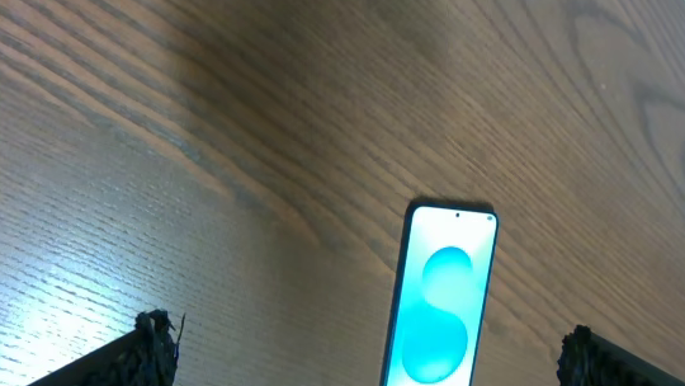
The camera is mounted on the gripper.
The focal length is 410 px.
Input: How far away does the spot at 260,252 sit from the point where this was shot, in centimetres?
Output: Roughly 25 cm from the viewpoint.
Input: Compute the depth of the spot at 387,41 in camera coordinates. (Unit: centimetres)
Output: I'd say 26 cm.
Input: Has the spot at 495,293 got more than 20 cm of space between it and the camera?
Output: Yep.
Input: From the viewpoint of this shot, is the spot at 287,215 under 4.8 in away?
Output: Nope.
